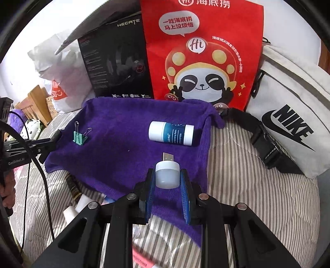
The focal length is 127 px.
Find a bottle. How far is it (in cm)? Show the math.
Position in the image: (171, 134)
Edge pixels: (148, 130), (193, 135)
Apparent size = √((193 - 148)² + (135 - 130)²) = 45 px
Physical size ≈ 7.6 cm
Depth = focal length × physical size / apparent size = 127 × 7.6 / 45 = 21.4 cm
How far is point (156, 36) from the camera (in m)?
0.183
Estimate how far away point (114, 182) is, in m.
0.189
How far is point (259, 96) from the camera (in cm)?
20.6
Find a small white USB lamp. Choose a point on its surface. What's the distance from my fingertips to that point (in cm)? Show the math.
Where the fingertips would meet: pixel (168, 175), depth ≈ 12.9 cm
Small white USB lamp: pixel (166, 172), depth ≈ 11.1 cm
Forward = object depth - fingertip depth = 11.1 - 12.9 = -1.8 cm
Right of the fingertips ≈ -0.2 cm
Down from the fingertips ≈ -0.8 cm
Distance = √(forward² + right² + down²) = √((-1.8)² + (-0.2)² + (-0.8)²) = 2.0 cm
